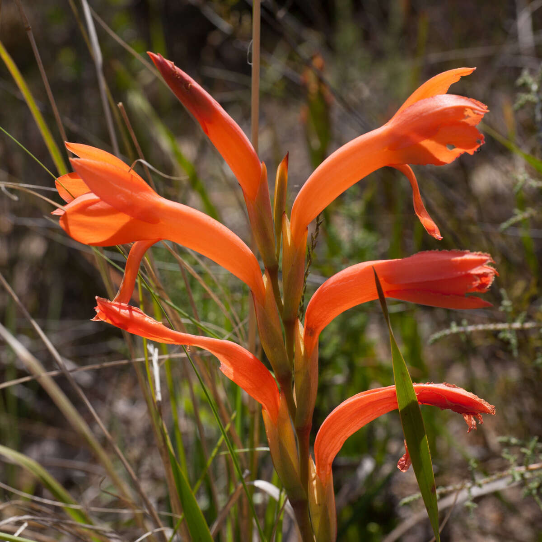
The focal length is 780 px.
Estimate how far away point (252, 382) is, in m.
0.186
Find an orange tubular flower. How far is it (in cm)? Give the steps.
Position in the image: (229, 151)
Opposite edges: (152, 52), (276, 265)
Span in the image = sqrt((276 - 152)^2 + (265 - 52)^2) = 246 px
Real span ≈ 5.8 cm
Distance = focal length * real span / span in the image = 780 * 5.8 / 246 = 18.4 cm
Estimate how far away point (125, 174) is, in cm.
17.2
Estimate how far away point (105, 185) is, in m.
0.167
